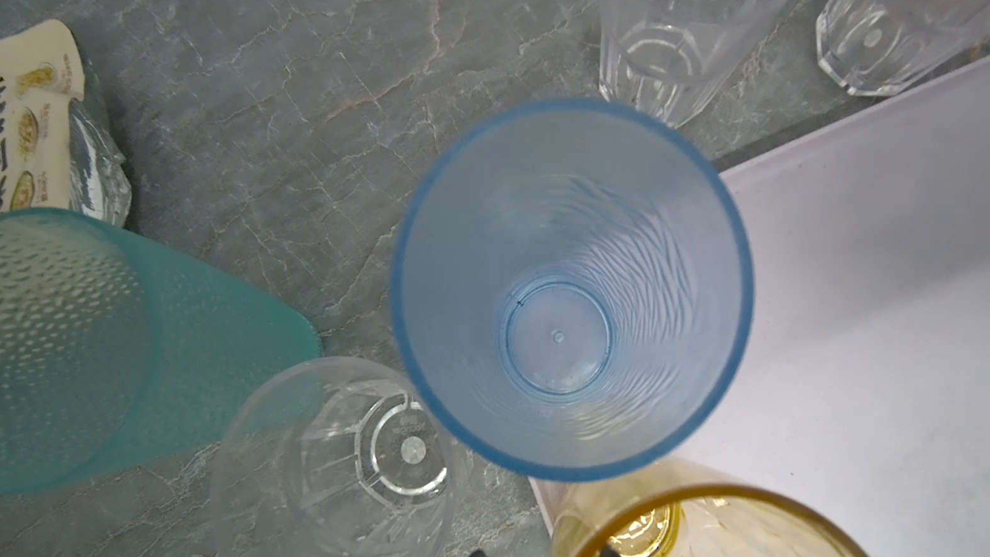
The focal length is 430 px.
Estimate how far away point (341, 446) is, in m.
0.23
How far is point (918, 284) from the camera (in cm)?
23.7
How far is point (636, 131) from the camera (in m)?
0.10
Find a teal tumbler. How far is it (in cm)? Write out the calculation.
Pixel: (109, 347)
Endpoints: (131, 233), (131, 465)
Size in the image = 465 − 233 = 232 px
Physical size ≈ 7.0 cm
Distance = focal length × physical size ÷ size in the image = 430 × 7.0 ÷ 232 = 13.0 cm
